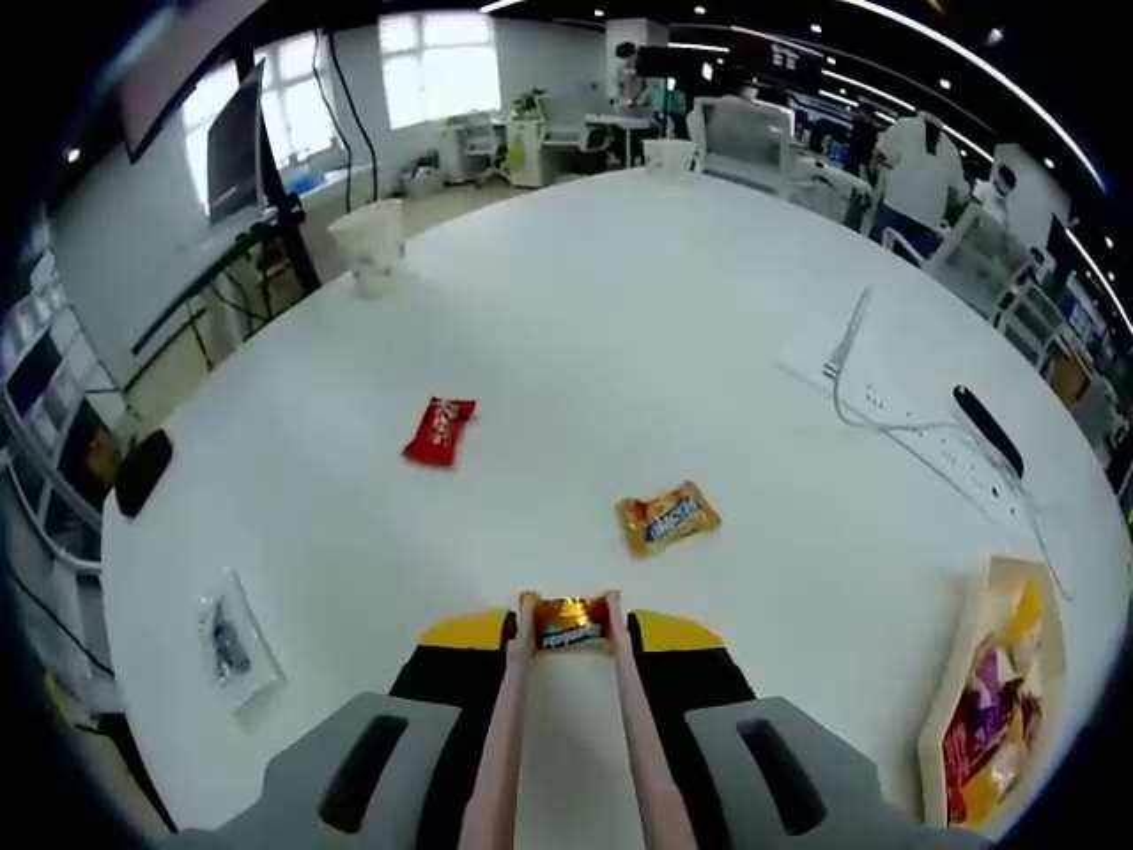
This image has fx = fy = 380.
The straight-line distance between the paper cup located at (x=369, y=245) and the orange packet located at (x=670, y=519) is 0.326 m.
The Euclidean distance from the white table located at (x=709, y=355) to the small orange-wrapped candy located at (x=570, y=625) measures 0.196 m.
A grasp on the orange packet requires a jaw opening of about 0.023 m.
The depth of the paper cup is 0.269 m.
